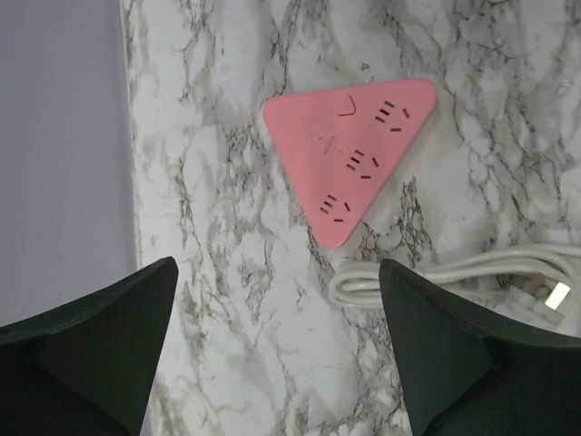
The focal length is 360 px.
gripper pushed 4 inches where it points... still short of the socket at (x=341, y=140)? Answer yes or no.

Yes

sideways move needed to align with the socket at (x=341, y=140)? Roughly is fine. Tell me briefly.

Maybe 2 inches right.

